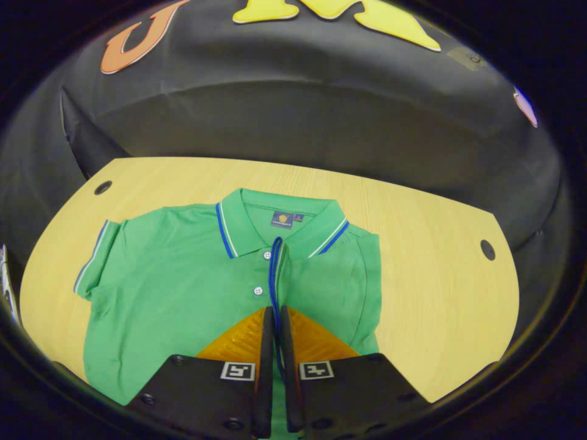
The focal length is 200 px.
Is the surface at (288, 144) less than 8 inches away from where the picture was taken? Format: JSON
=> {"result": false}
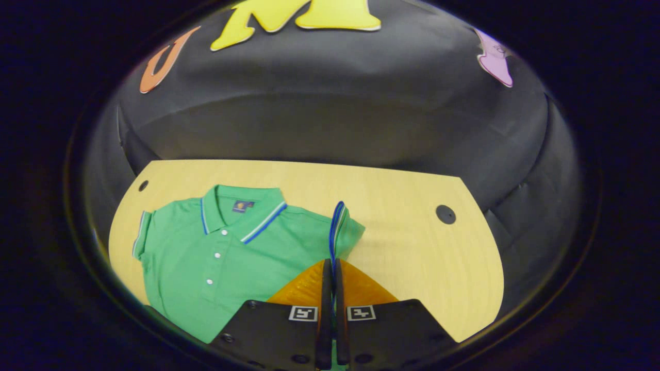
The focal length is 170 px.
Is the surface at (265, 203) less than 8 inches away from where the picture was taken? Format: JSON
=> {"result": false}
